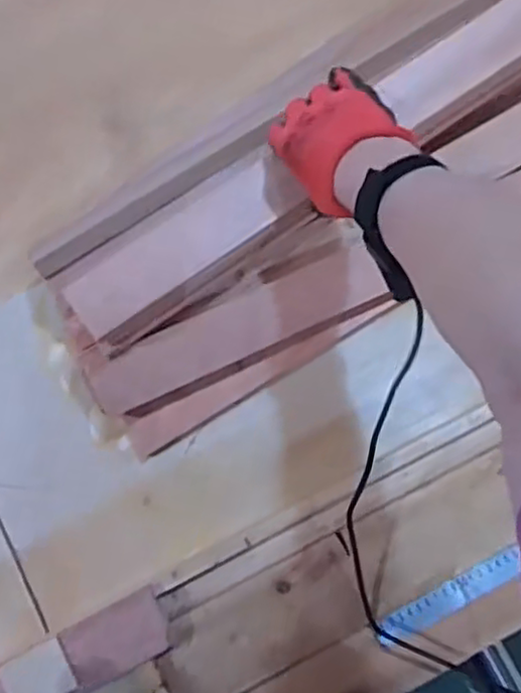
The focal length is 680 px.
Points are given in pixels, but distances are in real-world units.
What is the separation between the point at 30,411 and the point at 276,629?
333 millimetres

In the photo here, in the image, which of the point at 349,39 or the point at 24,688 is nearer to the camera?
the point at 24,688

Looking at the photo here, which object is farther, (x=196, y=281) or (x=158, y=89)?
(x=158, y=89)

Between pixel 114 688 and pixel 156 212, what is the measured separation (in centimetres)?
43.8

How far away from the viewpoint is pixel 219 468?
693mm

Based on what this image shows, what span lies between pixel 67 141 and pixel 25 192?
7.8cm

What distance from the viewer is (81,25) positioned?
0.788 m

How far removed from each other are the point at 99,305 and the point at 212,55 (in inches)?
14.74

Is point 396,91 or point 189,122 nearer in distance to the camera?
point 396,91

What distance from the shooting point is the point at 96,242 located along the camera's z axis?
0.640m

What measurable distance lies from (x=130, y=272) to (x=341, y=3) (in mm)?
436

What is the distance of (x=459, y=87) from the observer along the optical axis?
650mm

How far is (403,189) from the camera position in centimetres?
45.5

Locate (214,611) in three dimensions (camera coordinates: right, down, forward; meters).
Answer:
(-0.044, 0.248, 0.630)

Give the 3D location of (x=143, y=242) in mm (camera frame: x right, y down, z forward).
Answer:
(-105, -94, 601)

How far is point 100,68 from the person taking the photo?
78.0cm

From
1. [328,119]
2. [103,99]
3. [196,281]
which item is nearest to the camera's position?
[328,119]

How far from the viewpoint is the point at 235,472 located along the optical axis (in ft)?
2.275

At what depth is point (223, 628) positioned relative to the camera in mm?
627

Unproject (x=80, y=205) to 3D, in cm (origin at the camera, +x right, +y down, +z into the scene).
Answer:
(-20.1, -15.7, 74.2)

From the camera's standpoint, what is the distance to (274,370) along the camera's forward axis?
0.698 meters

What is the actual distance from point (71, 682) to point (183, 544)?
16.0 cm

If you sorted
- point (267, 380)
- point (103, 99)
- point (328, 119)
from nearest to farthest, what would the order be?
1. point (328, 119)
2. point (267, 380)
3. point (103, 99)
